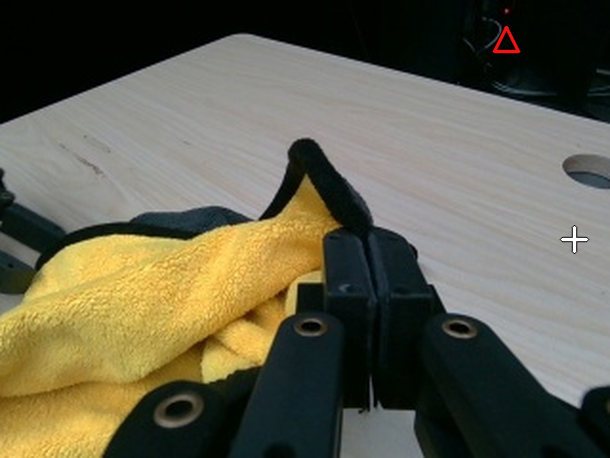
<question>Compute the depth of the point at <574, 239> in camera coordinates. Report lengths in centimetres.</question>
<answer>Approximately 27.3 cm</answer>
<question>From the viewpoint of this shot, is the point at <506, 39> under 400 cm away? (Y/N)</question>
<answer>Y</answer>
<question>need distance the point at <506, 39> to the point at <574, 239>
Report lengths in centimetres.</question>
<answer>Approximately 172.5 cm</answer>
